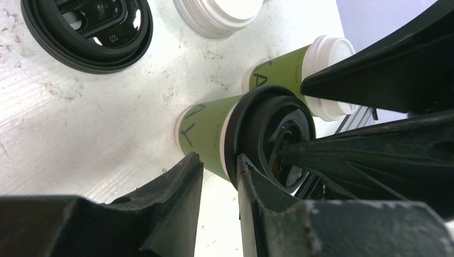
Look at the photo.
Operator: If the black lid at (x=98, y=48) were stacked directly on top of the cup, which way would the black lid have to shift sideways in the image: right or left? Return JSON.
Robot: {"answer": "right"}
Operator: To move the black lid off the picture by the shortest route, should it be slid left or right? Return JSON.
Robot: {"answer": "left"}
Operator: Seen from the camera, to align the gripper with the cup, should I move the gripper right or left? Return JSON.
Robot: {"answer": "right"}
